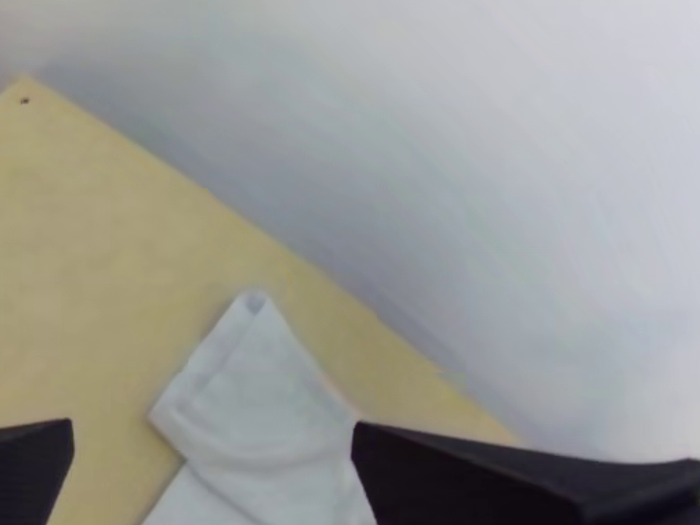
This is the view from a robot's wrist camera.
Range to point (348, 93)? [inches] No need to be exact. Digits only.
16

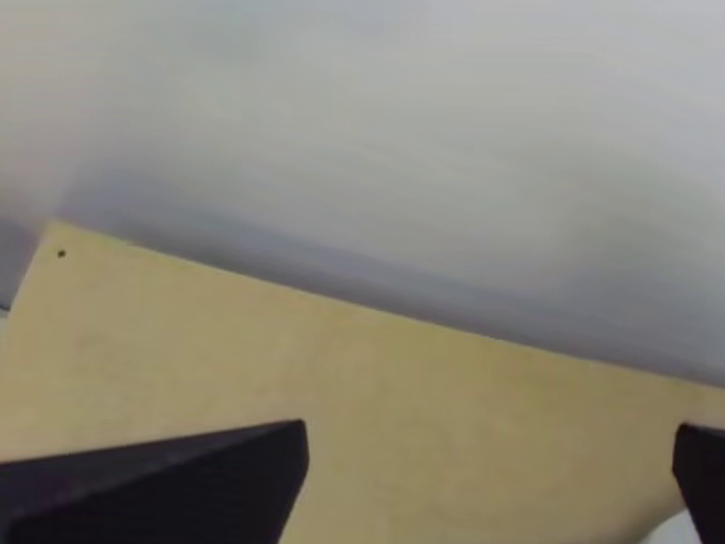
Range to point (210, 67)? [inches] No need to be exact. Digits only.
17

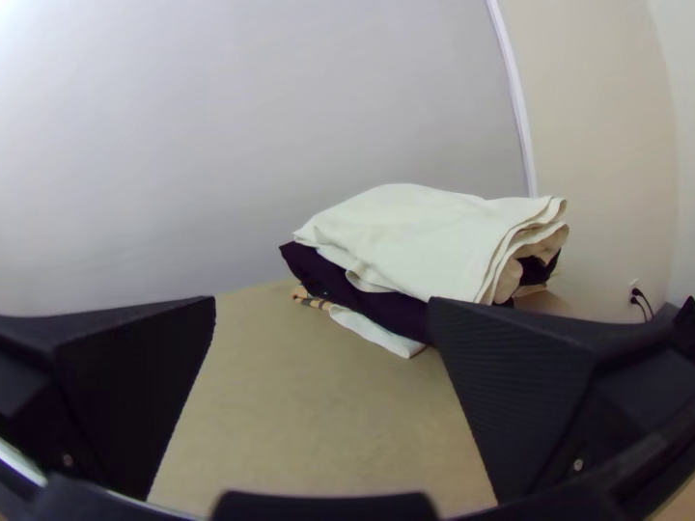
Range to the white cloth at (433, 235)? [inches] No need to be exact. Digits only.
12

